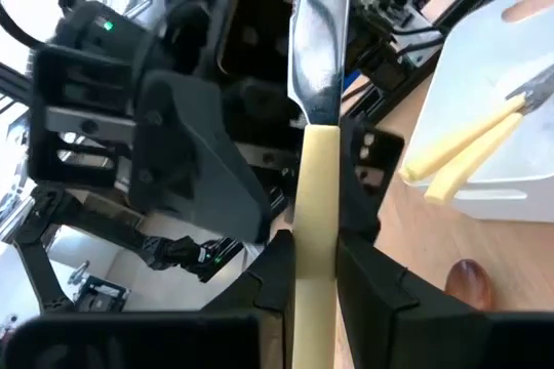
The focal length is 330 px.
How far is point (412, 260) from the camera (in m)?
0.349
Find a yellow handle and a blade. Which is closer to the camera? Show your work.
Yellow handle: at (424, 165), depth ≈ 27.1 cm
Blade: at (318, 18), depth ≈ 10.8 cm
Compare the depths: 10.8 < 27.1
Answer: blade
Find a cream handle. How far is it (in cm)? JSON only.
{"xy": [453, 174], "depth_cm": 24.1}
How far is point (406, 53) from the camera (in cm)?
49.2
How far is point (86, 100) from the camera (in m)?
0.135
